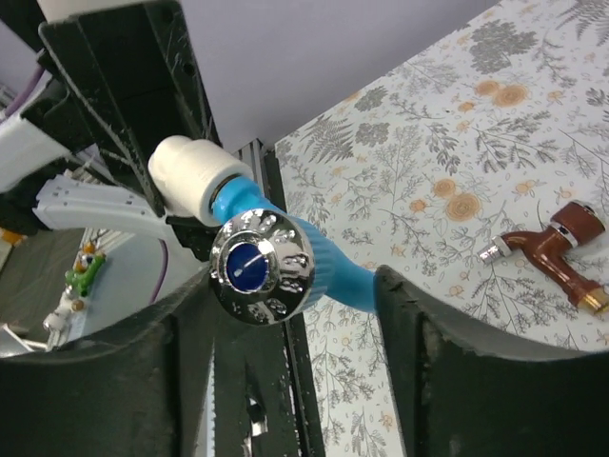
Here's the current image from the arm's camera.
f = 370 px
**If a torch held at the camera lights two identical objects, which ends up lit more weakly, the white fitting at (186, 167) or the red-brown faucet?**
the red-brown faucet

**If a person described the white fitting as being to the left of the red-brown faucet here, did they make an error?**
no

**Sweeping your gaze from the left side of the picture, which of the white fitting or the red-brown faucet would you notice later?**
the red-brown faucet

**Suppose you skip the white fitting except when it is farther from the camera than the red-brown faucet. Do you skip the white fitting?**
yes

